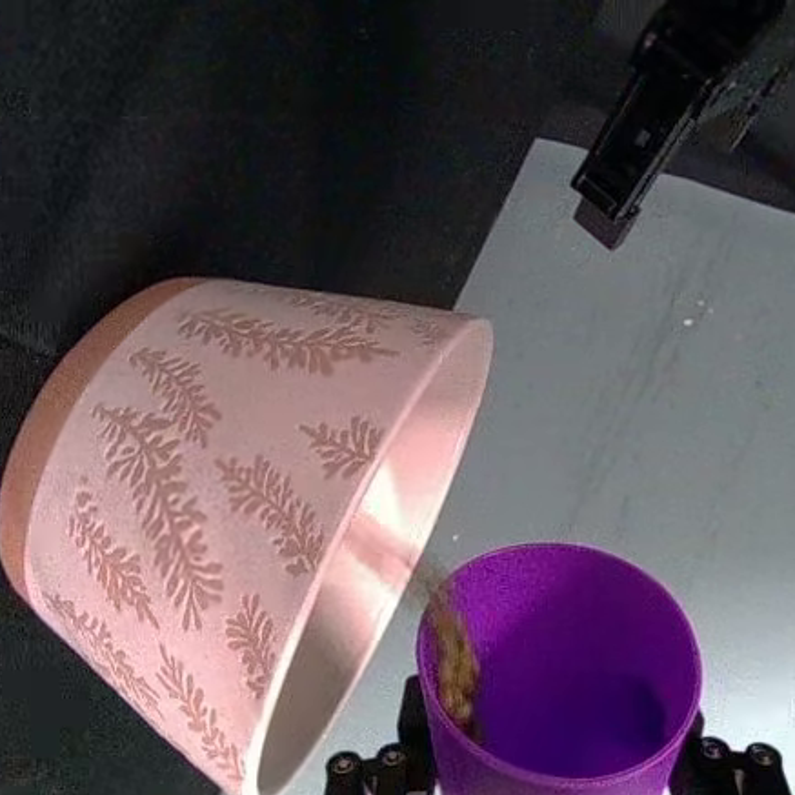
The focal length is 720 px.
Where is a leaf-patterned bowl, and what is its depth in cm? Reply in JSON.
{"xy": [231, 464], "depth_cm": 13.7}
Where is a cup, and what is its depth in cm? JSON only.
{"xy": [543, 708], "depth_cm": 16.4}
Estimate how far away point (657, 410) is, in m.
0.79
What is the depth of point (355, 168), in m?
0.26
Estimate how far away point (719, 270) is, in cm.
81.6
